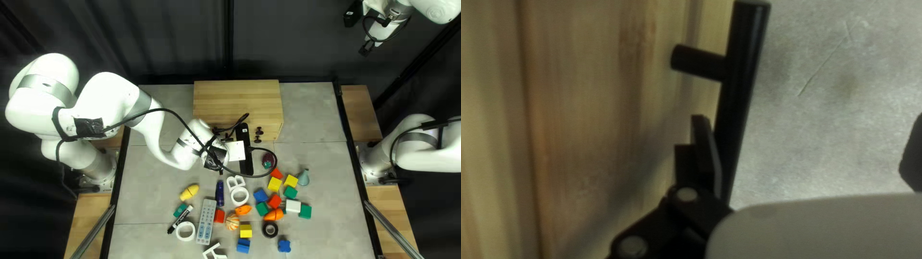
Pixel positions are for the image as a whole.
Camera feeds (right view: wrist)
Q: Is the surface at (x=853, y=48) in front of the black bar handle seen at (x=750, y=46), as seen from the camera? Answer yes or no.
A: no
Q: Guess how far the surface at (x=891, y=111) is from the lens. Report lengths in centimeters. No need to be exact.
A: approx. 19 cm
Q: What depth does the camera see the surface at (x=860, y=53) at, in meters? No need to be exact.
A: approx. 0.19 m
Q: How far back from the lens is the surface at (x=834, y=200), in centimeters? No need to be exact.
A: approx. 8 cm
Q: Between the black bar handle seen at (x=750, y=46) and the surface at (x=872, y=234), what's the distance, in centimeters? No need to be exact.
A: approx. 7 cm
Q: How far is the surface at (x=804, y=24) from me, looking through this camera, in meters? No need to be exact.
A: approx. 0.19 m
